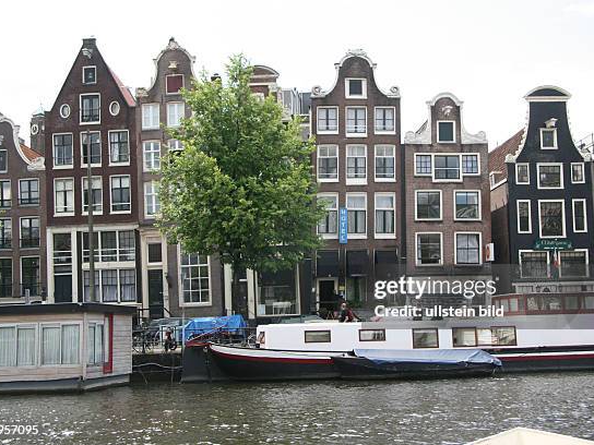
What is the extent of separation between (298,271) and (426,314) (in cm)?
1507

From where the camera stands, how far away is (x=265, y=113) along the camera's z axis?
4054 cm

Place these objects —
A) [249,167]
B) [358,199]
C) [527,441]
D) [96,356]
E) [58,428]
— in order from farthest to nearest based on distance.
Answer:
[358,199], [249,167], [96,356], [58,428], [527,441]

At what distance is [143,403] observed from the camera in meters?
28.1

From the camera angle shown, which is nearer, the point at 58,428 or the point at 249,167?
the point at 58,428

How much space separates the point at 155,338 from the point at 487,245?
21.2m

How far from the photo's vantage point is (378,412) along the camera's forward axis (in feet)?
81.1

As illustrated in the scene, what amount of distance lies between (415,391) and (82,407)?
1089cm

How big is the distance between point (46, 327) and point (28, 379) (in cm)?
186

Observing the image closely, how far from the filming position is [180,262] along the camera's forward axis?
51.6 m

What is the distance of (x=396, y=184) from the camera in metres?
51.9

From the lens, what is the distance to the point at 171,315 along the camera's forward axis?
167 ft

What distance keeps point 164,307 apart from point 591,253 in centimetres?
2498

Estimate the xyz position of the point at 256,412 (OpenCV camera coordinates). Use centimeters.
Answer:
(-115, 534, 2505)

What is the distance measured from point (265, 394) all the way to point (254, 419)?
5925 millimetres

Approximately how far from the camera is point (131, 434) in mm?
21770

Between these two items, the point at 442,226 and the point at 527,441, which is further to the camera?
the point at 442,226

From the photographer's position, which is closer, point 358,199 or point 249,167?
point 249,167

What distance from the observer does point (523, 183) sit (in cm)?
5219

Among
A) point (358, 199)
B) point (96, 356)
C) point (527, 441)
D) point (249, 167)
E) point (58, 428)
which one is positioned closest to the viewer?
point (527, 441)

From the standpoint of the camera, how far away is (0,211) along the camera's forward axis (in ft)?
171

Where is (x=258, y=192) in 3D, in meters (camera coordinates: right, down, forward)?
(-1.72, -1.33, 39.63)

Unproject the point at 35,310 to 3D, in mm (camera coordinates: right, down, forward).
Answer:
(-9222, 3100, 31546)
